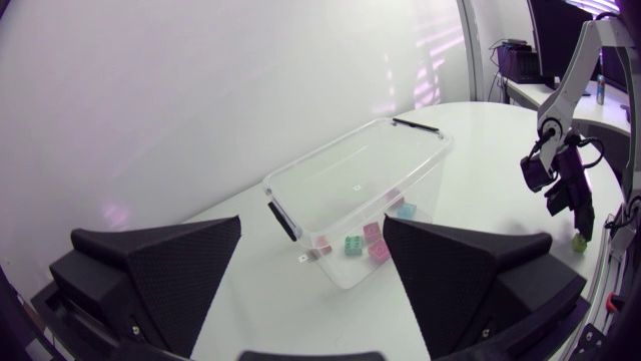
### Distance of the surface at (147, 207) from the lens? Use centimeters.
Roughly 60.9 cm from the viewpoint.

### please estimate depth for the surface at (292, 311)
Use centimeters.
About 32.5 cm from the camera.

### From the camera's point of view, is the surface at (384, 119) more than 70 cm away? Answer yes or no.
No.

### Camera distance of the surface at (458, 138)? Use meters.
Roughly 0.611 m from the viewpoint.

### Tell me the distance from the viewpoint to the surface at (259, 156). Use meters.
It's about 0.734 m away.

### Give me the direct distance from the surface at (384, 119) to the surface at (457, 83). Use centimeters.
Straight line: 101.4 cm.

